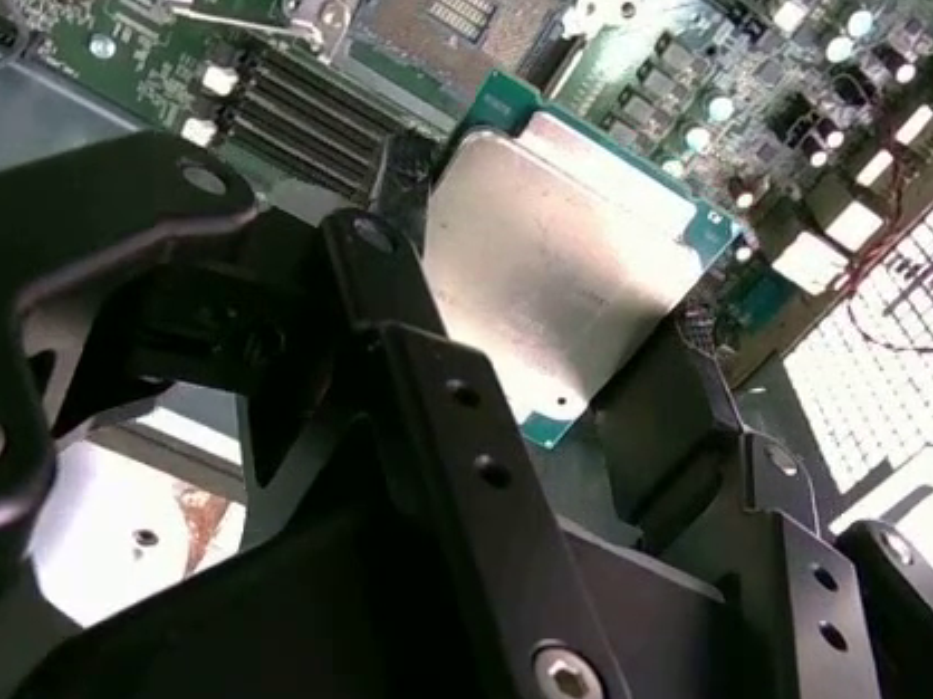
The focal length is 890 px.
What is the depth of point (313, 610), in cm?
7.3
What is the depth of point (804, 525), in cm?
11.6
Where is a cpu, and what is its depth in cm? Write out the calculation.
Position in the image: (576, 260)
Opposite edges: (432, 191), (645, 339)
Size in the image = √((645 − 432)² + (339 − 191)²) = 259 px
Real size ≈ 4.5 cm
Depth = focal length × real size ÷ size in the image = 890 × 4.5 ÷ 259 = 15.5 cm
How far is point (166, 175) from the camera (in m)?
0.104
